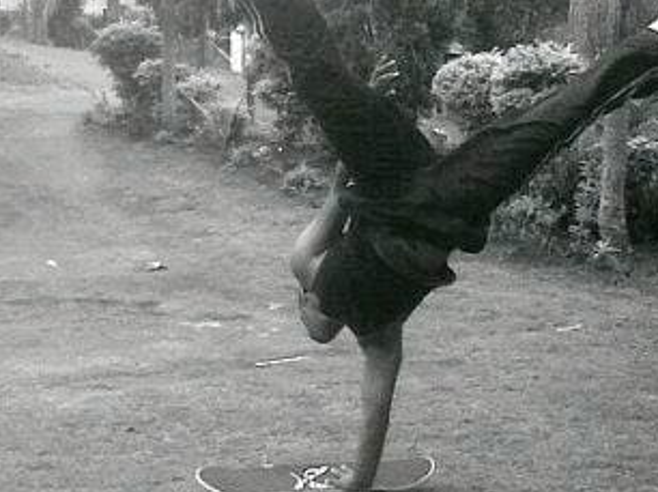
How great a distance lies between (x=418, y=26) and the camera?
56.3ft

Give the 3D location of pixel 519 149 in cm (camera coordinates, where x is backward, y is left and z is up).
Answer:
(-469, -72, 36)

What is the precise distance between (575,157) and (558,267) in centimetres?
138

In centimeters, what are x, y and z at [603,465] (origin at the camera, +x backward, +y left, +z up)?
(-634, -141, -113)

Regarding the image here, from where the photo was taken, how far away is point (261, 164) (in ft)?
57.7

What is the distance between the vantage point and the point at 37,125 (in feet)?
69.2

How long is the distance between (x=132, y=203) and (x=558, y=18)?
17559 millimetres

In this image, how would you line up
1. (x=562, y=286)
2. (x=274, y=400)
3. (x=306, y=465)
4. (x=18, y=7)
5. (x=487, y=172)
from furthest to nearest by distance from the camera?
(x=18, y=7)
(x=562, y=286)
(x=274, y=400)
(x=306, y=465)
(x=487, y=172)

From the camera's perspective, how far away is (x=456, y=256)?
1324 centimetres

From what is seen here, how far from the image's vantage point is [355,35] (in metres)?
17.2

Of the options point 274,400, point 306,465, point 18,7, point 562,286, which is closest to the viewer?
point 306,465

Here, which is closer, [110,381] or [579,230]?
[110,381]

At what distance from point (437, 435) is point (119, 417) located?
6.02 ft

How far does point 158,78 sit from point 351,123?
1533cm

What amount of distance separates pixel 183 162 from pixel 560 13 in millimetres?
15410

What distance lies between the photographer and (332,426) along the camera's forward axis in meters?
7.05

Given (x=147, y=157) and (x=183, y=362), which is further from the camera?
(x=147, y=157)

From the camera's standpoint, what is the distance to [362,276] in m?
5.05

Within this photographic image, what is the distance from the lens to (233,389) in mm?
7937

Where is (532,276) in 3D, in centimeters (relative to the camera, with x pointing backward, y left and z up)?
(-1228, -201, -30)

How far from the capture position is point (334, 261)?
5.09 m

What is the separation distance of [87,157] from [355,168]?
47.4 feet

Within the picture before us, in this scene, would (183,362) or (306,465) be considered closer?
(306,465)
